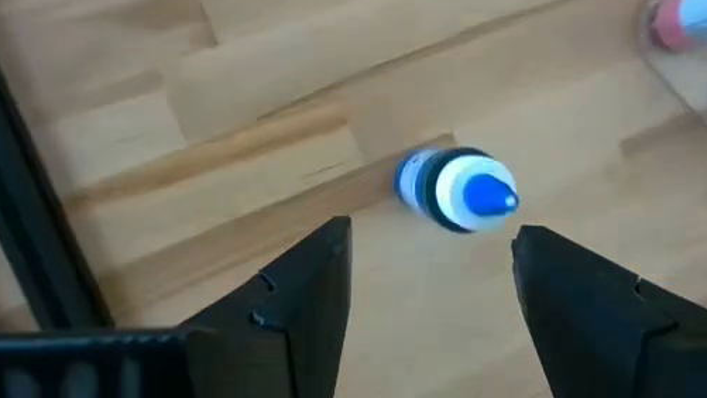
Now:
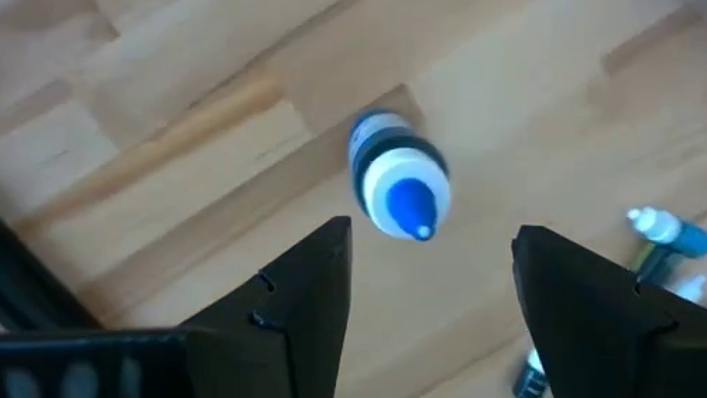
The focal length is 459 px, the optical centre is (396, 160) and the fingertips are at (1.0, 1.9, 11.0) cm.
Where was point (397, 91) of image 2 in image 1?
[445, 137]
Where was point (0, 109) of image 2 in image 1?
[92, 89]
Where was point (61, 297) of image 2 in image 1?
[86, 280]
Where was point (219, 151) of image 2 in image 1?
[276, 162]
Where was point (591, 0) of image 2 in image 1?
[614, 93]
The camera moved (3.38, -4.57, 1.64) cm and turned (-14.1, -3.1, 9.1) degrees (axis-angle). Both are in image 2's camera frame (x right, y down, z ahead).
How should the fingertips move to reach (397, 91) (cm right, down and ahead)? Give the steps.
In image 1: (445, 137)
Lens distortion: small
Corrected for the turn = (445, 137) rotated by (14.1, 3.1, -9.1) degrees = (459, 10)
Shift in y = 10 - 91 = -81 px
Pixels from centre = 10 - 160 = -150 px
Depth = (focal length * move down - pixels from centre * move ahead) / shift = (459 * (-4.57) - (-150) * 1.64) / (-81) = (-2097.63 - (-246)) / (-81) = -1851.63 / (-81) = 22.9 cm
Right of the camera = (x - centre x) * depth / focal length = (397 - 396) * 22.9 / 459 = 0.0 cm
Down from the camera = (y - centre y) * depth / focal length = (91 - 160) * 22.9 / 459 = -3.4 cm
From the fingertips = (right, down, depth) - fingertips = (0.0, -3.4, 22.9) - (1.0, 1.9, 11.0) = (-1.0, -5.3, 11.9) cm
Between the fingers? no
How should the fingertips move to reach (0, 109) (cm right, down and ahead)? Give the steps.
In image 1: (92, 89)
Lens distortion: small
Corrected for the turn = (92, 89) rotated by (14.1, 3.1, -9.1) degrees = (94, 22)
Shift in x = 94 - 0 = 94 px
Pixels from centre = 94 - 396 = -302 px
Depth = (focal length * move right - pixels from centre * move ahead) / shift = (459 * 3.38 - (-302) * 1.64) / 94 = (1551.42 - (-495.28)) / 94 = 2046.7 / 94 = 21.8 cm
Right of the camera: about -19.1 cm
Down from the camera: about -2.4 cm
From the fingertips = (right, down, depth) - fingertips = (-19.1, -2.4, 21.8) - (1.0, 1.9, 11.0) = (-20.1, -4.3, 10.8) cm
Between the fingers? no
